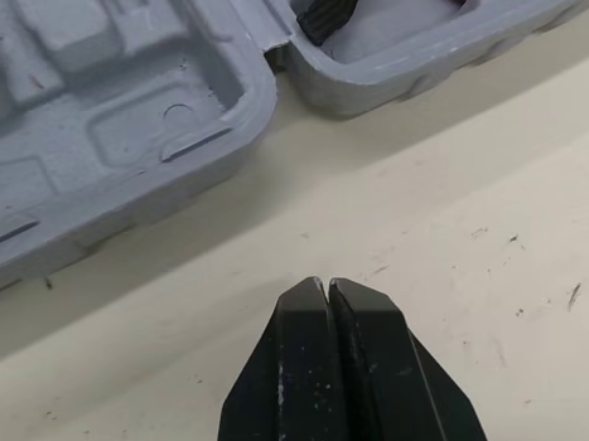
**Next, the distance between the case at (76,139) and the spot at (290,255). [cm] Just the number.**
5.6

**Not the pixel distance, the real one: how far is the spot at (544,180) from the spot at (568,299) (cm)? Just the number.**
3.2

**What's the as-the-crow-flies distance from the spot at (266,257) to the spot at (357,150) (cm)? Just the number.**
3.7

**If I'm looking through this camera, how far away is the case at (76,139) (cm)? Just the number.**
11.2

